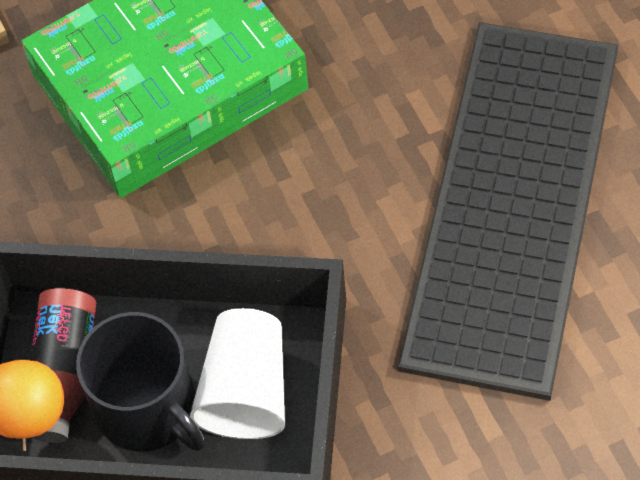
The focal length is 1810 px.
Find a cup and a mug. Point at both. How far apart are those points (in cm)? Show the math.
Cup: at (242, 377), depth ≈ 144.9 cm
Mug: at (137, 376), depth ≈ 153.1 cm
Gap across the image ≈ 9.2 cm
Depth gap = 153.1 - 144.9 = 8.2 cm
Total distance = √(gap across the image² + depth gap²) = √(9.2² + 8.2²) = 12.3 cm
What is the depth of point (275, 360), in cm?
147.5
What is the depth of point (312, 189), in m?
1.618
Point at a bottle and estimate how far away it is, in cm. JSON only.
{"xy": [62, 347], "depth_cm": 149.7}
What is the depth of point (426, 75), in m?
1.669
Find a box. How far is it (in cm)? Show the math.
Pixel: (163, 78)
Edge pixels: (66, 122), (265, 5)
Size in pixels = √((265 - 66)² + (122 - 5)²) = 231 px
Actual size ≈ 20.9 cm
Depth = focal length × actual size / size in pixels = 1810 × 20.9 / 231 = 163.8 cm
